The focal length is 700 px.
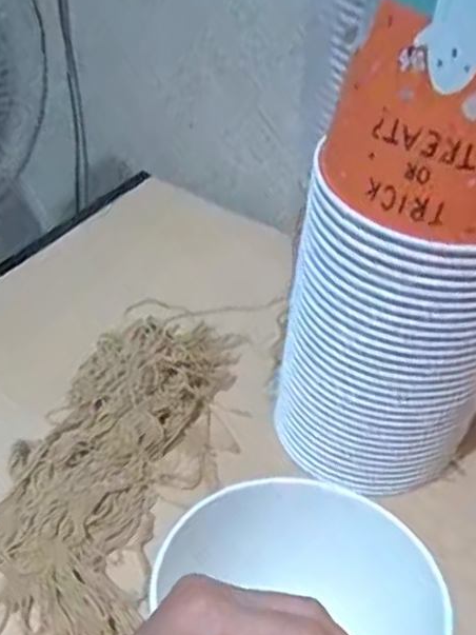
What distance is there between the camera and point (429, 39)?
41.0 cm

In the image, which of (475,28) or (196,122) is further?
(196,122)

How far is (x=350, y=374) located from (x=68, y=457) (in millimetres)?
245

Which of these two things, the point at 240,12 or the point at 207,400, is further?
the point at 240,12

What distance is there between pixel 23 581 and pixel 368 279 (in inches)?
13.46

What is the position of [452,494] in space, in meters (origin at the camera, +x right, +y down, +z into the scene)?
(0.187, 0.156, 0.606)

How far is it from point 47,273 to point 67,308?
4.4cm

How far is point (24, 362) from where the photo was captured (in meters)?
0.774

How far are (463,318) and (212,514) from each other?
257mm

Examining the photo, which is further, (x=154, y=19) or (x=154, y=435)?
(x=154, y=19)

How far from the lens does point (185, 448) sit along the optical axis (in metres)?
0.615

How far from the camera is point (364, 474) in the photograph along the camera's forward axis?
61.2 cm

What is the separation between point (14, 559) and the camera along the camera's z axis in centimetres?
50.6

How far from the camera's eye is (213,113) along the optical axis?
3.207 feet

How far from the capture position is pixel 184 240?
2.955 feet

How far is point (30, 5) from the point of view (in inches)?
38.40

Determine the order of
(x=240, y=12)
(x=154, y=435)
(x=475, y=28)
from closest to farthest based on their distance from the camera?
(x=475, y=28) → (x=154, y=435) → (x=240, y=12)

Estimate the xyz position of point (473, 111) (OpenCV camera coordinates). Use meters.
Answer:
(0.120, -0.099, 0.411)

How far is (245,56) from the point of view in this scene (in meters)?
0.927

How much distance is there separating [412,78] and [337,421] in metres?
0.275

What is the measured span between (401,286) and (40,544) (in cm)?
33.4

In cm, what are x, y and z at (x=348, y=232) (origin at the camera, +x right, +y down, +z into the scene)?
(7.5, -5.2, 52.3)

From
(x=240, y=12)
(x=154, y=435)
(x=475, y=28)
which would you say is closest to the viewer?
(x=475, y=28)
